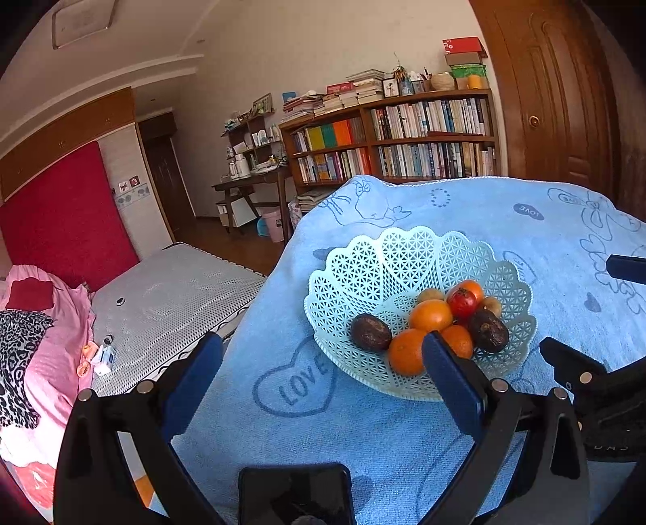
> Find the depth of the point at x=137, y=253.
The distance between the camera and the point at x=137, y=253 comes out to 2.73m.
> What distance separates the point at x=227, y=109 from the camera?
The point at x=227, y=109 appears at a camera distance of 2.62m.
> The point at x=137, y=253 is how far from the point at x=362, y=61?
The point at x=362, y=61 and the point at x=137, y=253 are 3.41m apart.
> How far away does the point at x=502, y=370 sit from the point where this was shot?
Along the camera's viewing axis, the point at x=502, y=370 is 0.13m out.
